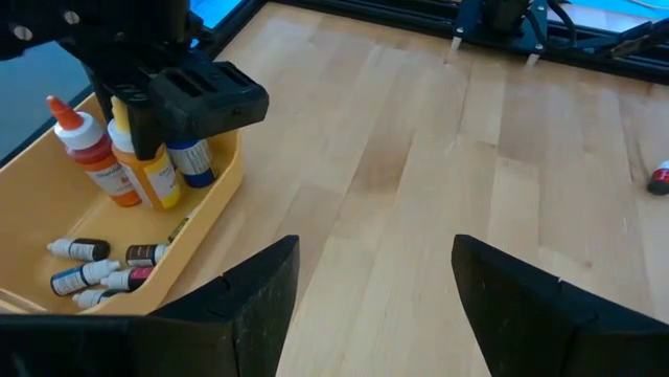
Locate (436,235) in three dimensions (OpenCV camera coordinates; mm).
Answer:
(93, 41, 319)

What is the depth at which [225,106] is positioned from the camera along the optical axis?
0.533 ft

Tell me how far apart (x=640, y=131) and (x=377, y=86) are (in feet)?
1.053

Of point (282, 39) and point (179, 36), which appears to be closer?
point (179, 36)

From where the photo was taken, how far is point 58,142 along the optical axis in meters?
0.280

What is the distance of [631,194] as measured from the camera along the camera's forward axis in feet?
1.151

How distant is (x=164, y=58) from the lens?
0.642ft

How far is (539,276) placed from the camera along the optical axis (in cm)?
7.6

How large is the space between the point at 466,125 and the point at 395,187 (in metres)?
0.132

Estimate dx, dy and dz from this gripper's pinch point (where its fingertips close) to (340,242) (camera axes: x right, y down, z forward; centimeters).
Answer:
(-0.8, 2.8, 20.3)

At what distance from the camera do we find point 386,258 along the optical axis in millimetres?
305

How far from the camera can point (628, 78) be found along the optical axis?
458 millimetres

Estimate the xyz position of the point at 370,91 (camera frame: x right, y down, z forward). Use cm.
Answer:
(4.2, -12.7, 43.0)

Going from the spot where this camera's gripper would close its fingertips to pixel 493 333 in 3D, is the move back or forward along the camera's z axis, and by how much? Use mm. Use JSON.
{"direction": "back", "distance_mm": 27}

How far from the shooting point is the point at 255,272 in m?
0.080

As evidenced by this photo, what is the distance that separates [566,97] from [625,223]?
0.602 feet

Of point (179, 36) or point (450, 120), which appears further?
point (450, 120)

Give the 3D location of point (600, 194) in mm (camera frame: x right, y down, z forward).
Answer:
(275, 3, 350)

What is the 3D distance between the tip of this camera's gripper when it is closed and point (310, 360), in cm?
18.6

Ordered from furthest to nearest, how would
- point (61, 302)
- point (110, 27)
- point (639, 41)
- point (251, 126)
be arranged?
1. point (639, 41)
2. point (251, 126)
3. point (61, 302)
4. point (110, 27)

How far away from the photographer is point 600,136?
0.396 meters

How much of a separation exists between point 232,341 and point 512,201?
34.0cm

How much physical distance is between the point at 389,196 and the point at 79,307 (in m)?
0.279

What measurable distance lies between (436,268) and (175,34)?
10.41 inches

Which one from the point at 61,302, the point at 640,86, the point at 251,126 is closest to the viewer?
the point at 61,302

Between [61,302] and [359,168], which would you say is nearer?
[61,302]

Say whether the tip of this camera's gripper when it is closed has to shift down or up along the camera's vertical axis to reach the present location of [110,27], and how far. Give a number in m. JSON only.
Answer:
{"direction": "up", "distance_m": 0.110}
